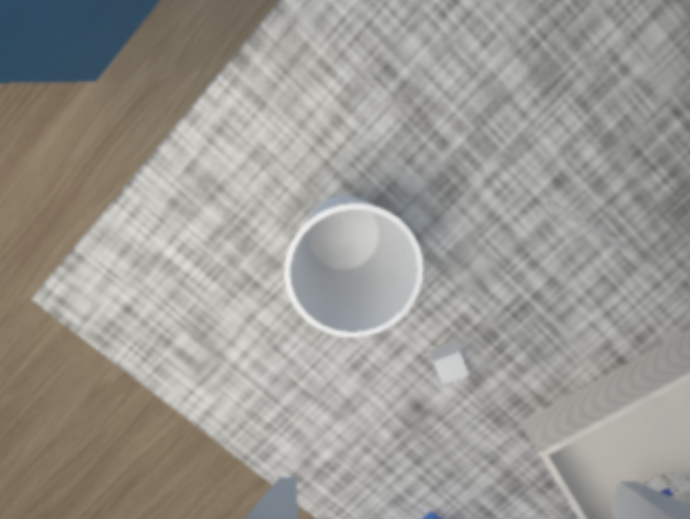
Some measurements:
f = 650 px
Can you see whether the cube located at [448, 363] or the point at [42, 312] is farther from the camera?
The point at [42, 312]
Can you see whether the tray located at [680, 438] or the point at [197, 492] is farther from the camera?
The point at [197, 492]
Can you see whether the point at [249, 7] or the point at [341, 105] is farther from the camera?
The point at [249, 7]
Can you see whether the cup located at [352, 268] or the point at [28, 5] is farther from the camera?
The point at [28, 5]
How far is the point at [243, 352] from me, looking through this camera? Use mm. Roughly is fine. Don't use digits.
Five hundred six millimetres
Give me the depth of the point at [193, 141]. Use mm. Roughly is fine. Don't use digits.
Four hundred sixty-one millimetres
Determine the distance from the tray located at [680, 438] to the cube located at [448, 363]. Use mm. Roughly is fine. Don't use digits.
Two hundred twenty millimetres
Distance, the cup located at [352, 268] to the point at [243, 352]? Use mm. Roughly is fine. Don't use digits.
One hundred ten millimetres
